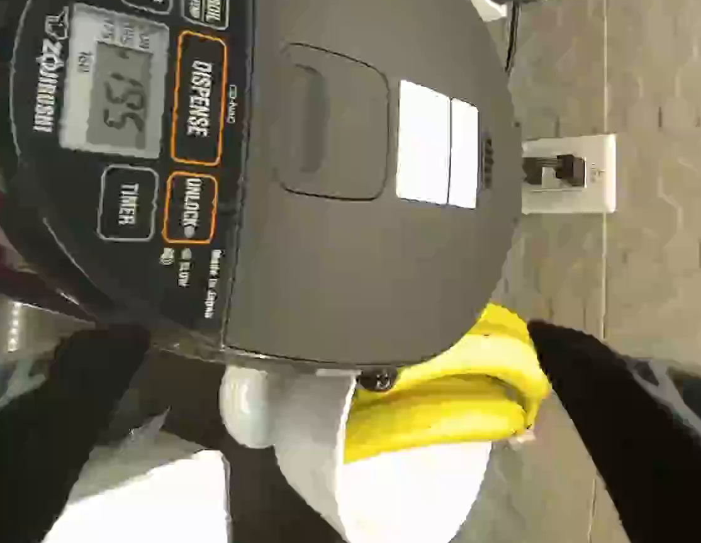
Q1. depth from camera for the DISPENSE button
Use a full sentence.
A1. The camera is separated from the DISPENSE button by 7.7 inches.

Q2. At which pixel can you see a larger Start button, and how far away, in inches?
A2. I can't tell, because I don't see any larger Start button.

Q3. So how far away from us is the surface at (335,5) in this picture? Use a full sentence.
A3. From the lens, the surface at (335,5) is about 9.3 inches away.

